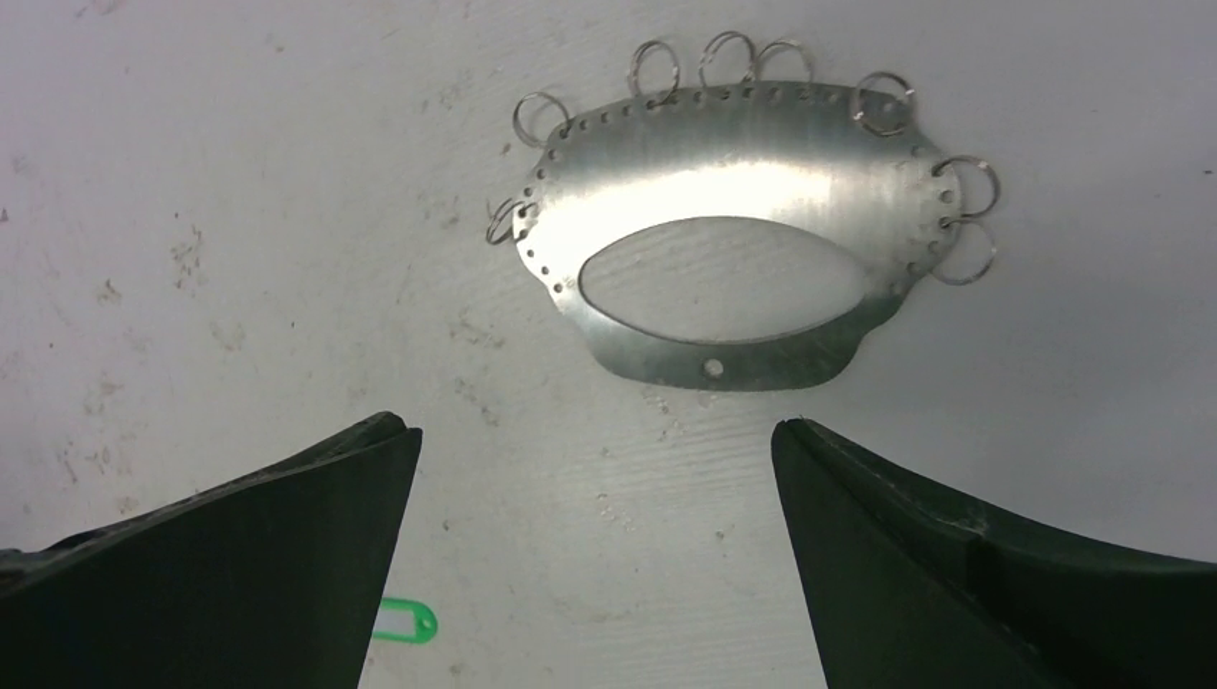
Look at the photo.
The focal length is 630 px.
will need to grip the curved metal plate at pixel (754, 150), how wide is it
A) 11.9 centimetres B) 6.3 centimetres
A
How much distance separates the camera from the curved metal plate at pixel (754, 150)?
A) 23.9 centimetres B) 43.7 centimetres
A
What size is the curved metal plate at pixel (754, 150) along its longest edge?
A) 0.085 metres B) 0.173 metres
B
